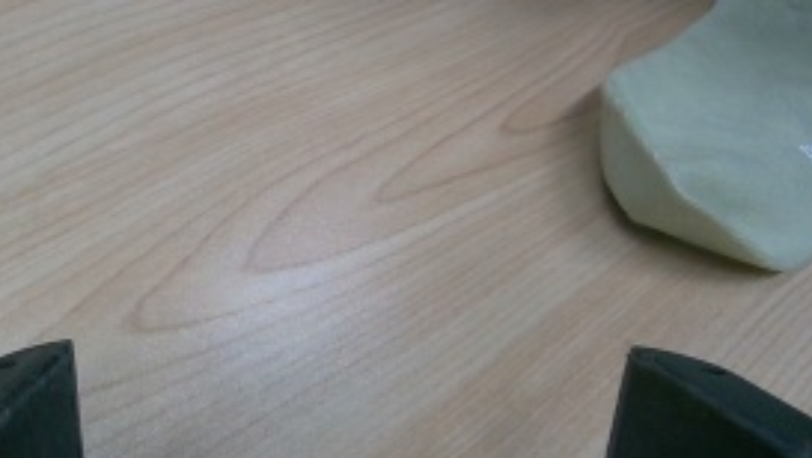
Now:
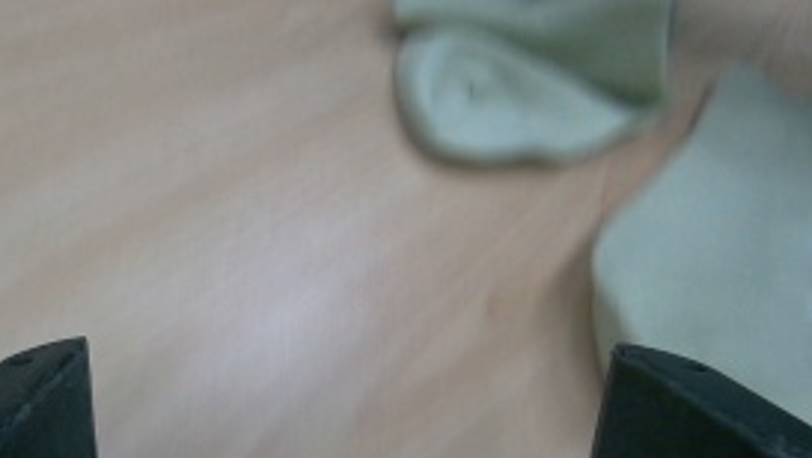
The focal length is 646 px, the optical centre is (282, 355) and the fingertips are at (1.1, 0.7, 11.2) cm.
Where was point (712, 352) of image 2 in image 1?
[709, 166]
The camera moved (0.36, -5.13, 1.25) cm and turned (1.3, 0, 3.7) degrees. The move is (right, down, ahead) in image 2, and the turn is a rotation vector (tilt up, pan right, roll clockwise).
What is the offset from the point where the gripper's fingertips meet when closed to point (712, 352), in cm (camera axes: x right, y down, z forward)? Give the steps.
Match in image 1: (709, 166)
Lens distortion: small
Corrected for the turn = (709, 166) rotated by (-1.3, 0, -3.7) degrees = (694, 155)
Disparity in y = 155 - 352 = -197 px
Pixels from centre = 155 - 355 = -200 px
Depth = (focal length * move down - pixels from centre * move ahead) / disparity = (646 * (-5.13) - (-200) * 1.25) / (-197) = (-3313.98 - (-250)) / (-197) = -3063.98 / (-197) = 15.6 cm
Right of the camera = (x - centre x) * depth / focal length = (712 - 282) * 15.6 / 646 = 10.4 cm
Down from the camera = (y - centre y) * depth / focal length = (352 - 355) * 15.6 / 646 = -0.1 cm
From the fingertips = (right, down, depth) - fingertips = (10.4, -0.1, 15.6) - (1.1, 0.7, 11.2) = (9.3, -0.8, 4.4) cm
Would closing now pinch that exact spot? no
